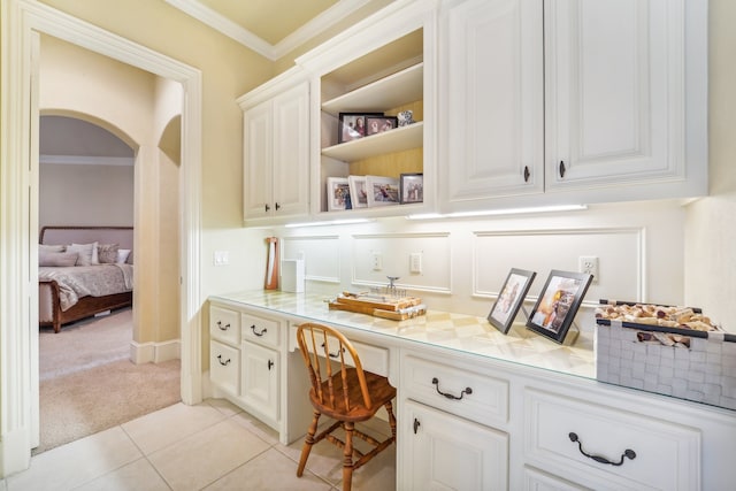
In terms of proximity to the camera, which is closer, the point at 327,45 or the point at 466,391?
the point at 466,391

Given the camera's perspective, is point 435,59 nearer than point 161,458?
Yes

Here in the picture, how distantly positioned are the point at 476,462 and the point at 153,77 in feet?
13.8

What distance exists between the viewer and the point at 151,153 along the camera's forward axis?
3227 millimetres

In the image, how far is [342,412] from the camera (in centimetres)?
145

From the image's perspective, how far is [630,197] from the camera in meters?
1.07

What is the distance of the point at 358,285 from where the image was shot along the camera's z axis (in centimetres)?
219

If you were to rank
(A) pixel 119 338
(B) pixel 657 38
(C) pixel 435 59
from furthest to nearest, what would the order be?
(A) pixel 119 338 → (C) pixel 435 59 → (B) pixel 657 38

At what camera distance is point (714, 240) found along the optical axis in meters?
0.93

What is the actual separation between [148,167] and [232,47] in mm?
1546

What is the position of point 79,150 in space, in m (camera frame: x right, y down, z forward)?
(-5.94, -1.97, 6.50)

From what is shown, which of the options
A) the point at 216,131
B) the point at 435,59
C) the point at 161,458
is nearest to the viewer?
the point at 435,59

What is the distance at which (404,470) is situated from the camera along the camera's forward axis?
131cm

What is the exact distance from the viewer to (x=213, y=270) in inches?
96.2

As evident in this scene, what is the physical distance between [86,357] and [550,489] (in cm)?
430

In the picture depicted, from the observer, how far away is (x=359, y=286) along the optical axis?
7.19 ft

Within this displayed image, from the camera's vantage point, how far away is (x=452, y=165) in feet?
4.74

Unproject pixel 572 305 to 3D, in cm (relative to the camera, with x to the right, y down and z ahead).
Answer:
(77, 23, 120)

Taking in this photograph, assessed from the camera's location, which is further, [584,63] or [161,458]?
[161,458]

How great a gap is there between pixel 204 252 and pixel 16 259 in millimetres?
951

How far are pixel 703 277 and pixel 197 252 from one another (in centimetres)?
272

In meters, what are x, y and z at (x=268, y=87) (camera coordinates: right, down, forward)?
(-0.72, -1.15, 2.29)

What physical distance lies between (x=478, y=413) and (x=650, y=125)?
112cm
